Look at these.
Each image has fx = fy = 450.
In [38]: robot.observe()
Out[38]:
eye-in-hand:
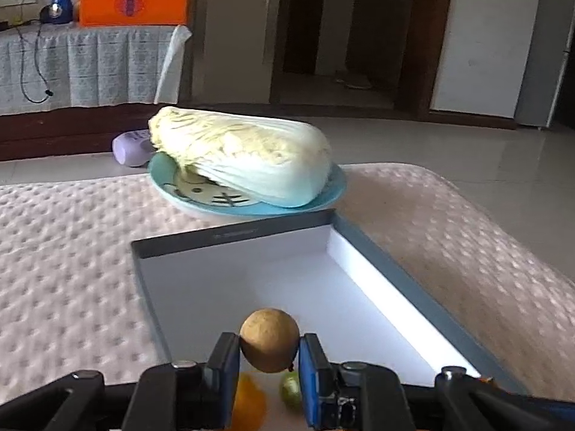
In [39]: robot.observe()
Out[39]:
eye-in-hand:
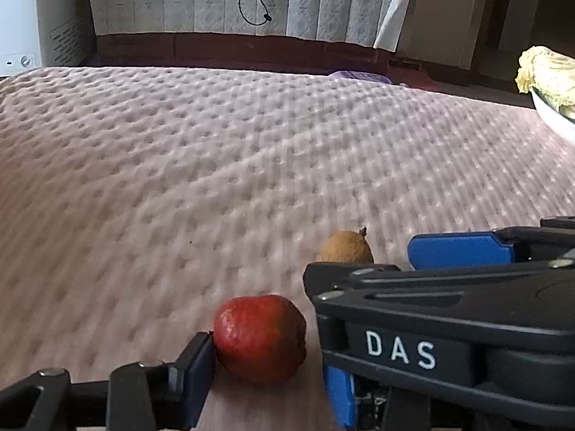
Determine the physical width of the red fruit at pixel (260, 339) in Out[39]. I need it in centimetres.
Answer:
It measures about 3.1 centimeters.
